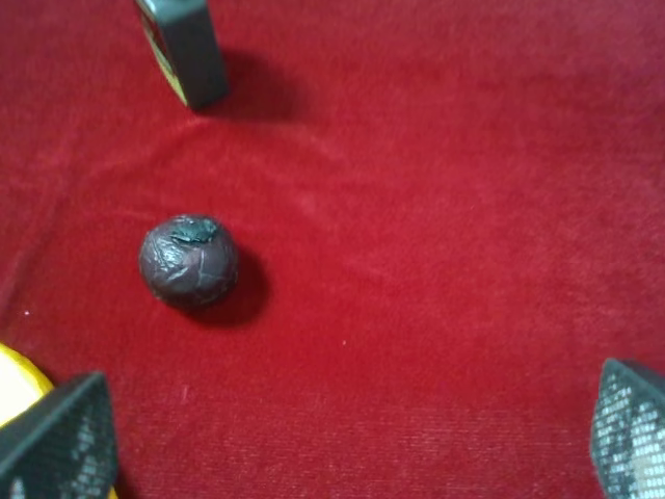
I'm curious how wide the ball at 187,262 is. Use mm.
57 millimeters
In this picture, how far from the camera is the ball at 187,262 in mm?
362 millimeters
